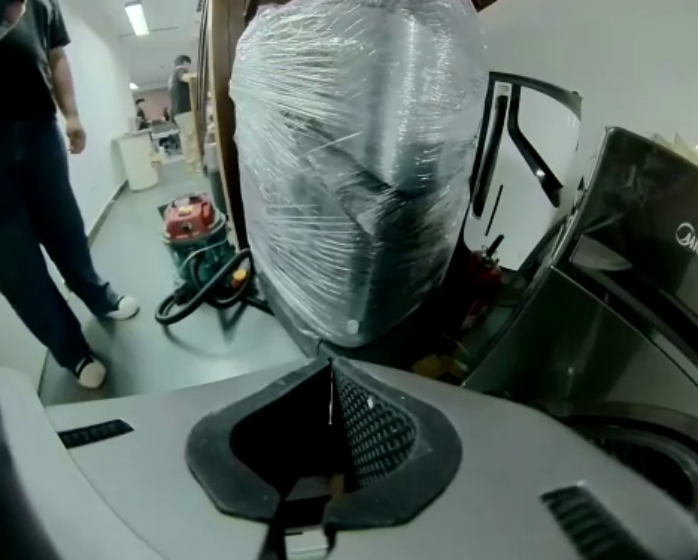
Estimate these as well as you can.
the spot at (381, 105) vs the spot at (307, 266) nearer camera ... the spot at (381, 105)
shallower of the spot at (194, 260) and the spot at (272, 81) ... the spot at (272, 81)
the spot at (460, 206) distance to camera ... 57 cm
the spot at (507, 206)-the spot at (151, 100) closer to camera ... the spot at (507, 206)
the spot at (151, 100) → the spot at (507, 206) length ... 563 cm
